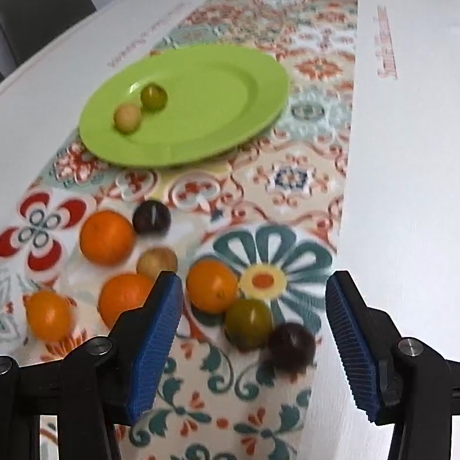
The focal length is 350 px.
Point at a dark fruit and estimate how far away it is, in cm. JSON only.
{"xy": [151, 217], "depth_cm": 23.8}
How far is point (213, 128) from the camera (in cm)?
32.2
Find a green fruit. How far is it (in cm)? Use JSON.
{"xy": [247, 322], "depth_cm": 17.8}
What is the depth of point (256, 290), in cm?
21.4
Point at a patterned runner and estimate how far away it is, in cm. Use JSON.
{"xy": [209, 459], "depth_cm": 14.4}
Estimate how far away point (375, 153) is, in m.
0.290
